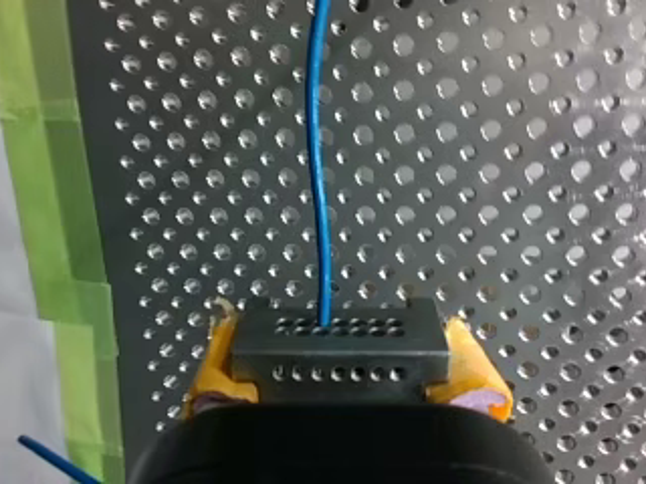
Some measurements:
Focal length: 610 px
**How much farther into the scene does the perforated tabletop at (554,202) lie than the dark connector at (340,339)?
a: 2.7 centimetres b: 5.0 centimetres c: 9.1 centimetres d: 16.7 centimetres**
d

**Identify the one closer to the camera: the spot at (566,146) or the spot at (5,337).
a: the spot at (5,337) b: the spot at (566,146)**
b

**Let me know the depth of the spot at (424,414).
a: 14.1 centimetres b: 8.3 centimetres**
b

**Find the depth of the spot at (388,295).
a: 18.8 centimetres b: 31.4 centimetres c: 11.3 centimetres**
b

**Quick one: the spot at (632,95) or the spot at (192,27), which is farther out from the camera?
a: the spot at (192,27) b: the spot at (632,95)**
a

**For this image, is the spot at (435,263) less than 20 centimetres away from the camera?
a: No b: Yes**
a

